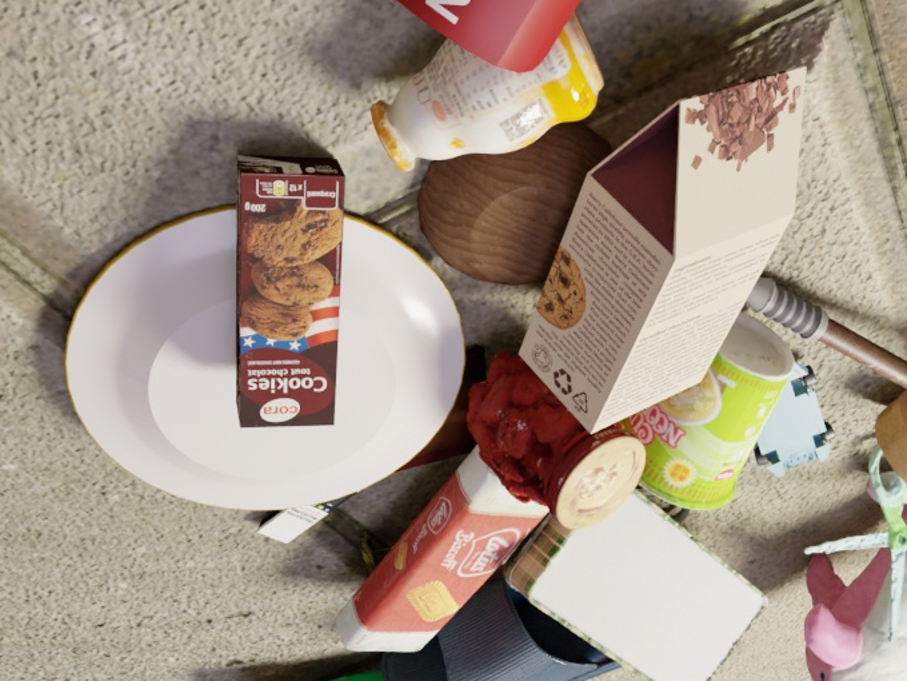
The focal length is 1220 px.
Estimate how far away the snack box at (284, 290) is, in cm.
64.9
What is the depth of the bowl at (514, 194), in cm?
67.8
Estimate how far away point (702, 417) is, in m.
0.76
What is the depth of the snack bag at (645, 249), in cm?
66.5
